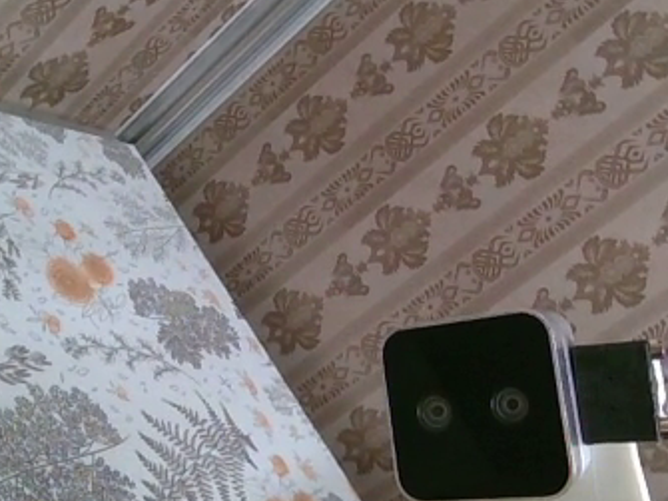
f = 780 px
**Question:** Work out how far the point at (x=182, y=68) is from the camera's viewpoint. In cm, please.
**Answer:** Approximately 80.4 cm.

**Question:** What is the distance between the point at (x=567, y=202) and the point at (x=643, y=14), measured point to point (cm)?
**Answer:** Approximately 17.2 cm.

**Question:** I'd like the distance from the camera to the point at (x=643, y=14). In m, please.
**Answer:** Approximately 0.672 m.

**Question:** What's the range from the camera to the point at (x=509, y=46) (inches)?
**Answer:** Approximately 28.1 in.

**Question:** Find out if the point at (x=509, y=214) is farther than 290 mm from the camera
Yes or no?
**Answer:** Yes.

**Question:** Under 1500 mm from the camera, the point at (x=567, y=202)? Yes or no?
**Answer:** Yes.

